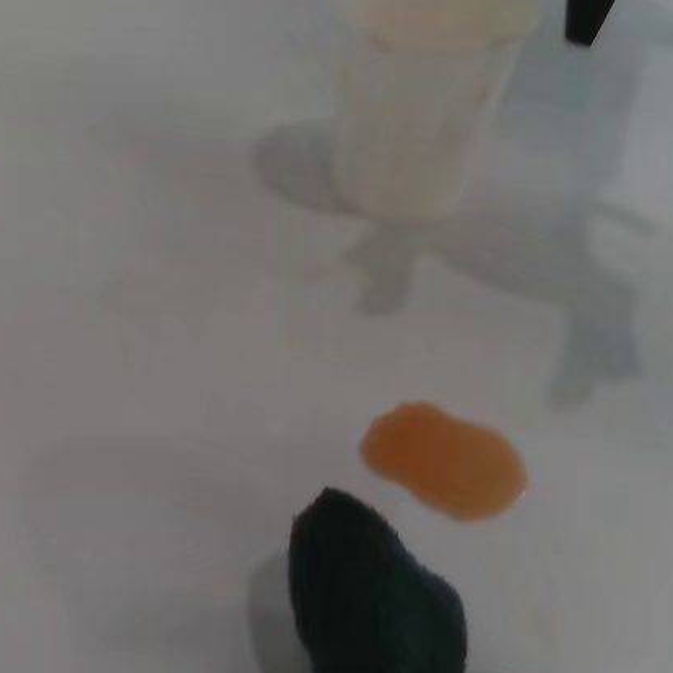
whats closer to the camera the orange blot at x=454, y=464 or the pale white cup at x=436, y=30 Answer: orange blot
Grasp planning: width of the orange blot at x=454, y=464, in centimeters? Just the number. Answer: 4.7
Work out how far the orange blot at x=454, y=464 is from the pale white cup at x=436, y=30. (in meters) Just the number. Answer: 0.172
